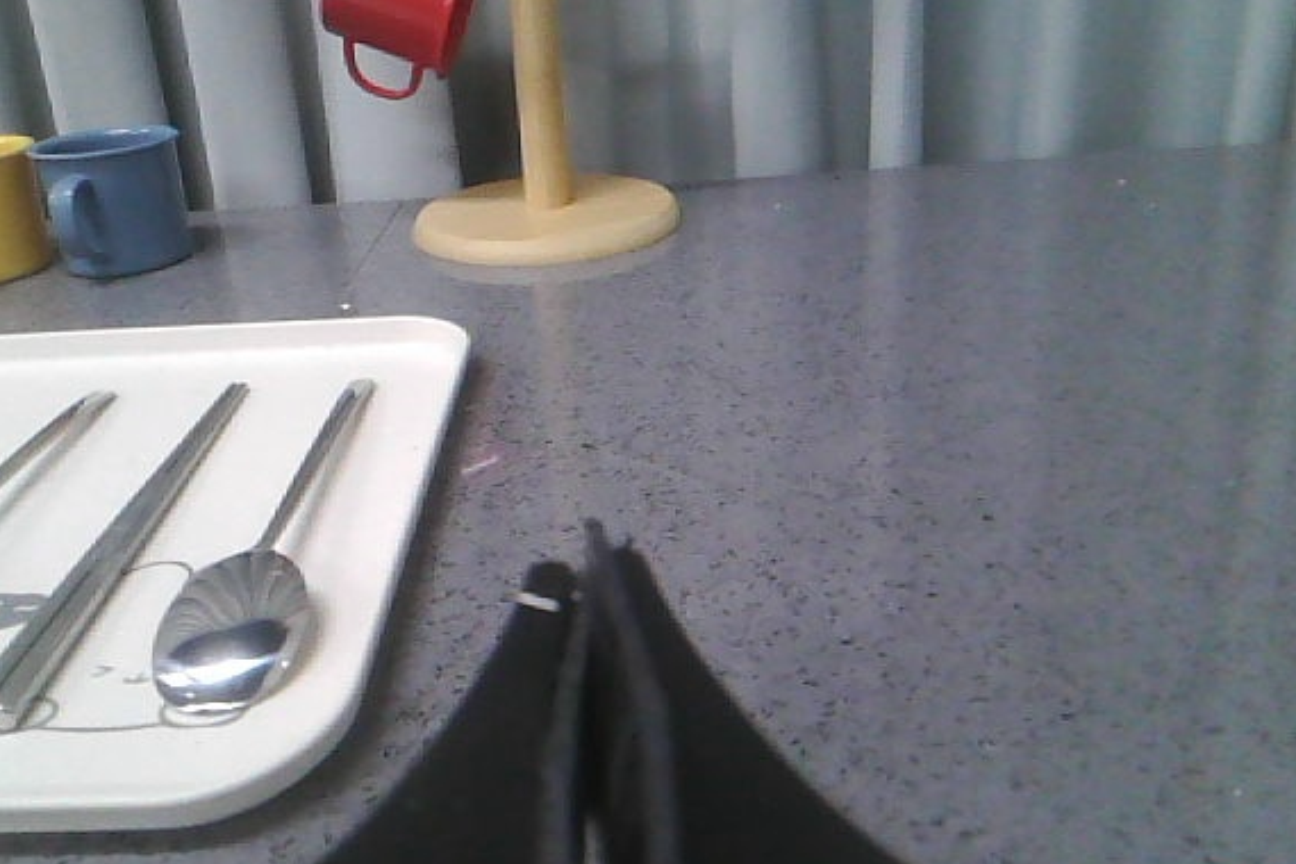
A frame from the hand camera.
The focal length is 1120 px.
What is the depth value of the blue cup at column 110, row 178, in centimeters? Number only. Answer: 57.4
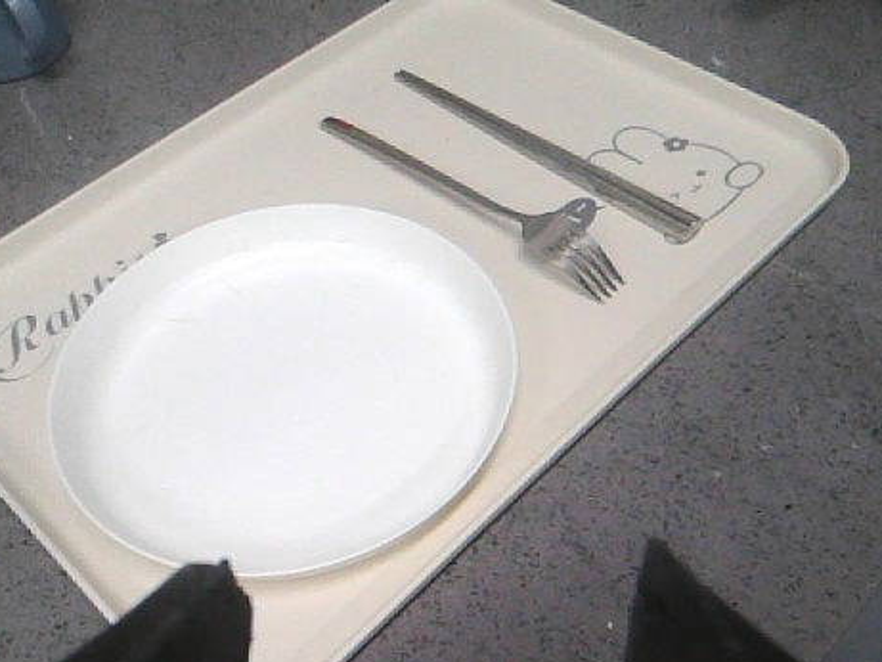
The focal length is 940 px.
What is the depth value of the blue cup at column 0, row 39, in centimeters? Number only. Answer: 50.8
